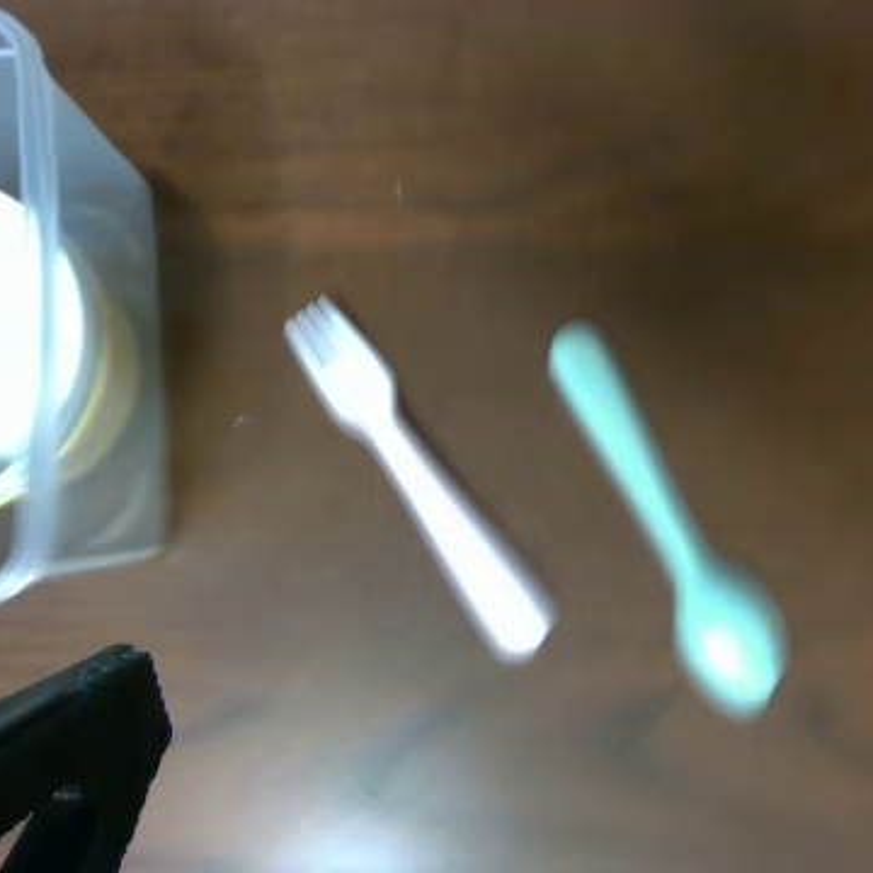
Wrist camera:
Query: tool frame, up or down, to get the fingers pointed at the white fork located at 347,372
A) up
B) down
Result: B) down
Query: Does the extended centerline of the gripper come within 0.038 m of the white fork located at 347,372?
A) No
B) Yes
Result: A) No
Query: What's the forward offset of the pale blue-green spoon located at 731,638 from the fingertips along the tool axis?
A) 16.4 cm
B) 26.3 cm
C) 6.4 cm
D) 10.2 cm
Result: A) 16.4 cm
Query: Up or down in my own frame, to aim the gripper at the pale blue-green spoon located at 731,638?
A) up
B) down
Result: B) down
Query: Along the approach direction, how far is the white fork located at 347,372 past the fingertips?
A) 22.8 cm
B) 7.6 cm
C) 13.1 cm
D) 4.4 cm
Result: A) 22.8 cm
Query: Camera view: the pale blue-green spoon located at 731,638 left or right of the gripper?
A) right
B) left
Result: A) right
